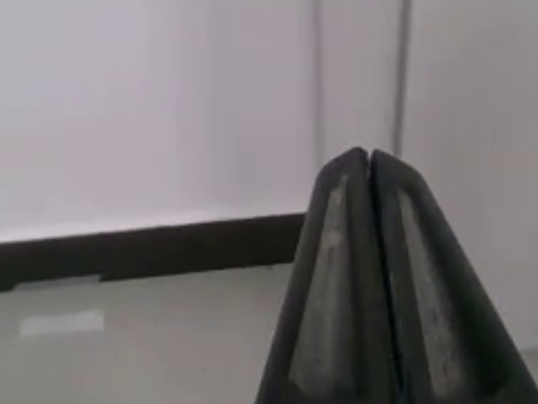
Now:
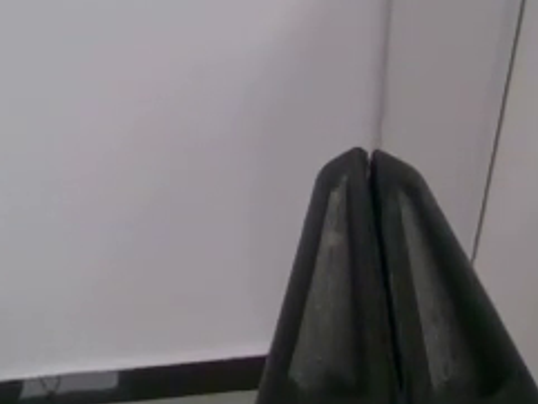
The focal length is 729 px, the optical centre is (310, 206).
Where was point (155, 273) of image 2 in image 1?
[62, 103]
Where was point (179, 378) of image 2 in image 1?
[101, 258]
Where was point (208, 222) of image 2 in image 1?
[125, 23]
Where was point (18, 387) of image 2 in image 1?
out of view
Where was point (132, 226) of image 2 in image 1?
[28, 28]
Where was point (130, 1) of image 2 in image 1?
out of view
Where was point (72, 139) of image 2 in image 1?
out of view
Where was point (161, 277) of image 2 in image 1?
[71, 110]
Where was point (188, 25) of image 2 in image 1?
out of view
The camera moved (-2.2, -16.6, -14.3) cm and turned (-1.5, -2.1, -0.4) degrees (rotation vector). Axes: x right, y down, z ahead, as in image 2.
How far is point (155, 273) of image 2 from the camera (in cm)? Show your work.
Match in image 1: (62, 103)
Lens distortion: small
Corrected for the turn = (62, 103) rotated by (1.5, 2.1, 0.4) degrees = (91, 83)
Shift in y = 83 - 273 = -190 px
Pixels from centre = 83 - 206 = -123 px
Depth = (focal length * move down - pixels from centre * move ahead) / shift = (729 * (-16.6) - (-123) * (-14.3)) / (-190) = (-12101.4 - 1758.9) / (-190) = -13860.3 / (-190) = 72.9 cm
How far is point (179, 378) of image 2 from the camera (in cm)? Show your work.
Match in image 1: (101, 258)
Lens distortion: small
Corrected for the turn = (101, 258) rotated by (1.5, 2.1, 0.4) degrees = (130, 237)
Shift in y = 237 - 378 = -141 px
Pixels from centre = 237 - 206 = 31 px
Depth = (focal length * move down - pixels from centre * move ahead) / shift = (729 * (-16.6) - 31 * (-14.3)) / (-141) = (-12101.4 - (-443.3)) / (-141) = -11658.1 / (-141) = 82.7 cm
